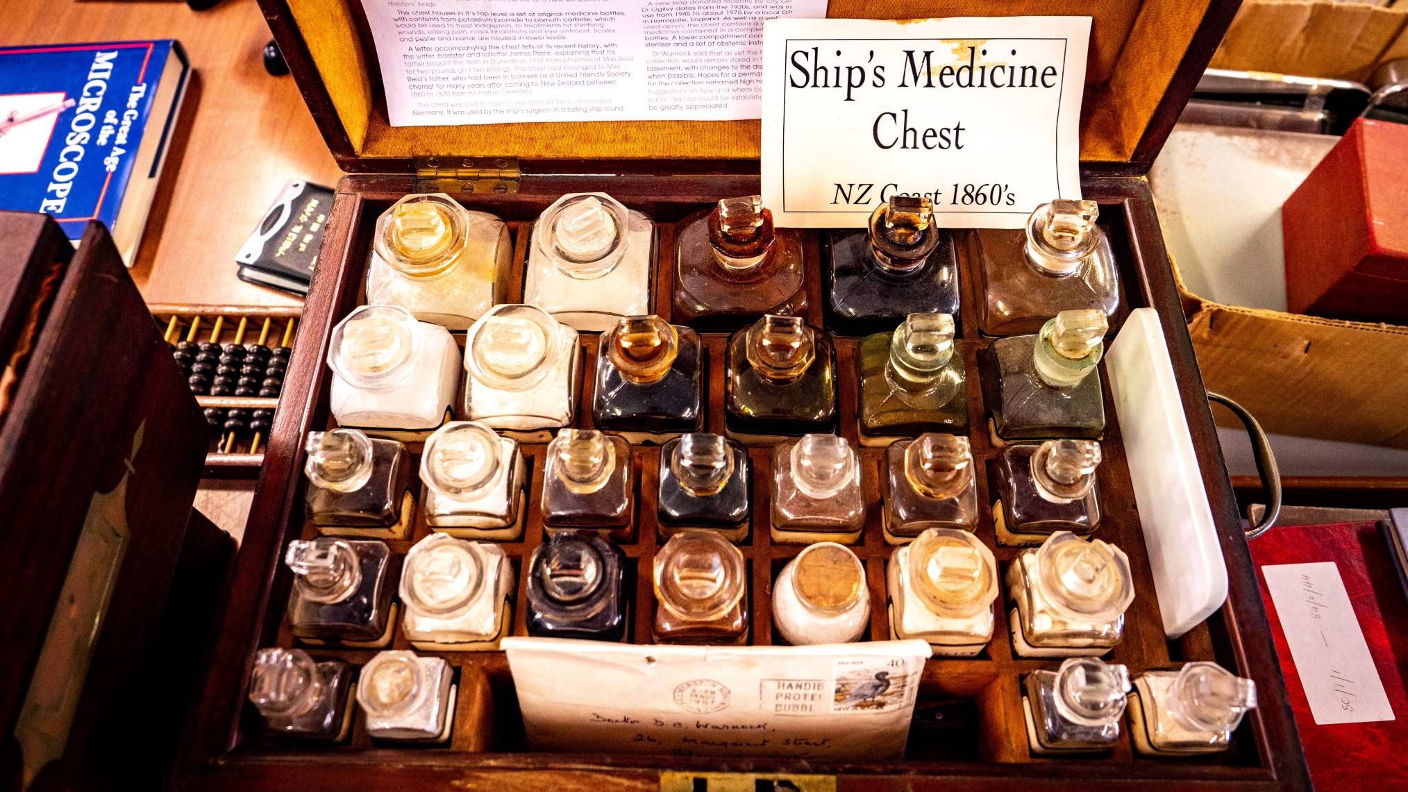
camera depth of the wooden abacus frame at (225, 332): 662 mm
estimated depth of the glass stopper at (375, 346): 471 mm
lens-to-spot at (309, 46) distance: 486 mm
